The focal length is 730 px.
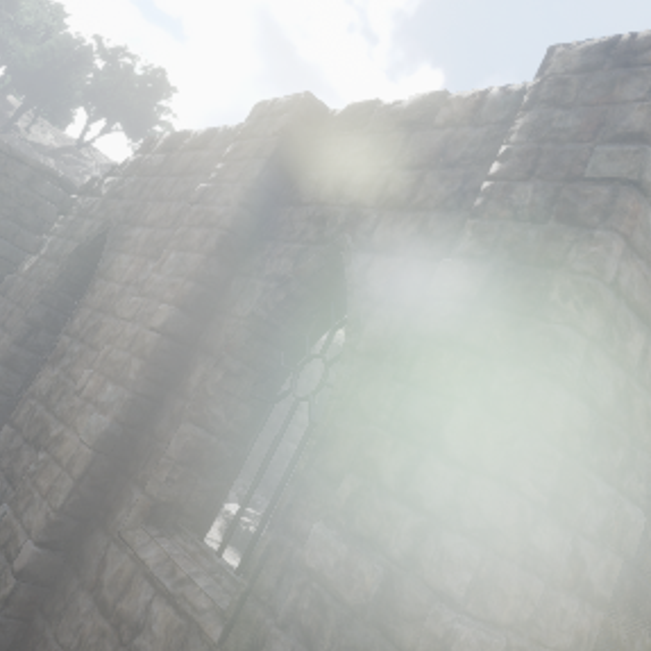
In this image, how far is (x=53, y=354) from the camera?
11.2 meters

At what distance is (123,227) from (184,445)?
220 inches

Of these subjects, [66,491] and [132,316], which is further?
[132,316]

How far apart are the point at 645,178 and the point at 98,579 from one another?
6020mm

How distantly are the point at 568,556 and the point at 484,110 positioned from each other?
12.8 ft

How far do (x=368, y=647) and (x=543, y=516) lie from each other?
1.20 m

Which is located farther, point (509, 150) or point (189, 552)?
point (189, 552)

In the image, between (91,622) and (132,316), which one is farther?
(132,316)

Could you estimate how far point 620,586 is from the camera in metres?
5.28

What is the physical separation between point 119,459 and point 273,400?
1.96 meters

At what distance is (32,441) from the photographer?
33.4ft

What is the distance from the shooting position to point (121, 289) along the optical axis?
1067 cm

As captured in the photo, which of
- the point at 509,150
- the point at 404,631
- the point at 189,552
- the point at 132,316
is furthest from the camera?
the point at 132,316

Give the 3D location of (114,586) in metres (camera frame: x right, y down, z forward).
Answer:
(-1.85, 2.26, 7.13)

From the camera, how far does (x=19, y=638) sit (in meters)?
7.88

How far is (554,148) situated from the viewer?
4.97 metres

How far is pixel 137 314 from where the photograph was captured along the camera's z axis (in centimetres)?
889

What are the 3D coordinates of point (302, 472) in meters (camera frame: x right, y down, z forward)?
(-0.15, 1.09, 5.87)

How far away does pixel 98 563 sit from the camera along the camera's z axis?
7.52 meters

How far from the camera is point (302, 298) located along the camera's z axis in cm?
740

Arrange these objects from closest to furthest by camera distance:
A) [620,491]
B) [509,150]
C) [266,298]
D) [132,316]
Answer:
1. [620,491]
2. [509,150]
3. [266,298]
4. [132,316]

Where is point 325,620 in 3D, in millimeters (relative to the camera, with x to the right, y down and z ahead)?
(27, 1691, 4614)

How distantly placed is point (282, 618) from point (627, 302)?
114 inches
